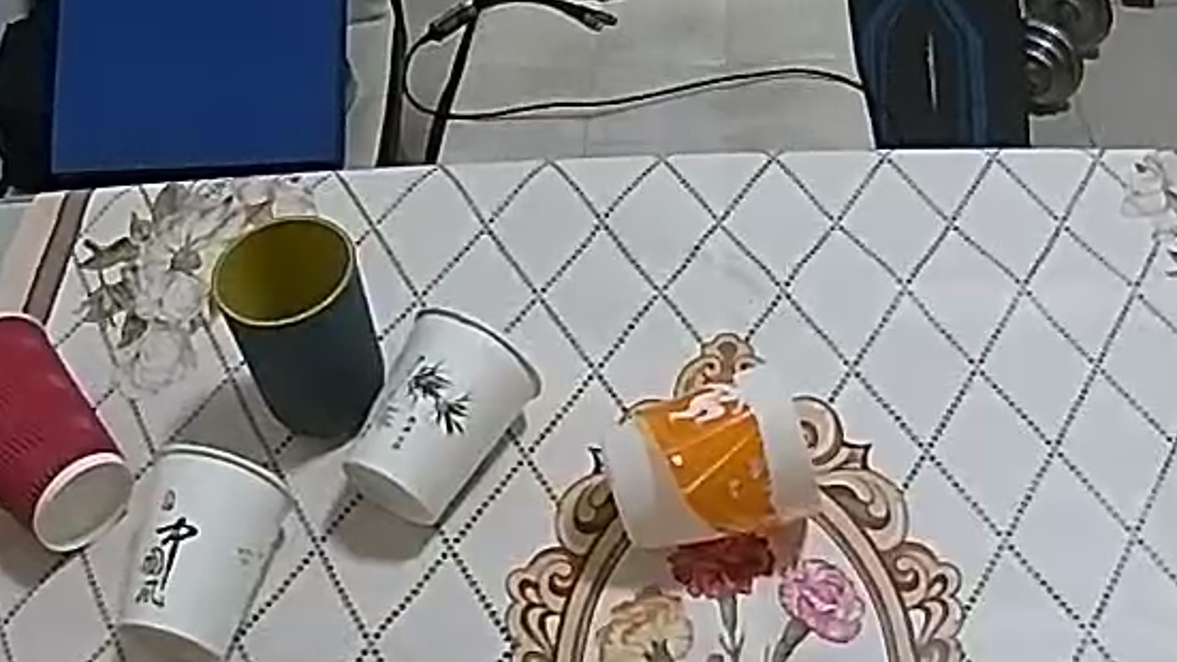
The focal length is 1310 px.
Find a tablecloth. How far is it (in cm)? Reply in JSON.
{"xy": [1146, 639], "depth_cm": 58.9}
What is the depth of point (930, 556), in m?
0.62
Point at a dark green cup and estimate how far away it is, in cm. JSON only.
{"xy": [295, 321], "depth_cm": 59.2}
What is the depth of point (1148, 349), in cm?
69.7
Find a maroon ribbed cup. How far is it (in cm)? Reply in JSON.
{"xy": [18, 430], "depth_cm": 59.8}
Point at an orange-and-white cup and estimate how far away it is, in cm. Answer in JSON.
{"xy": [712, 470], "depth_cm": 58.1}
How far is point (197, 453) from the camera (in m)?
0.58
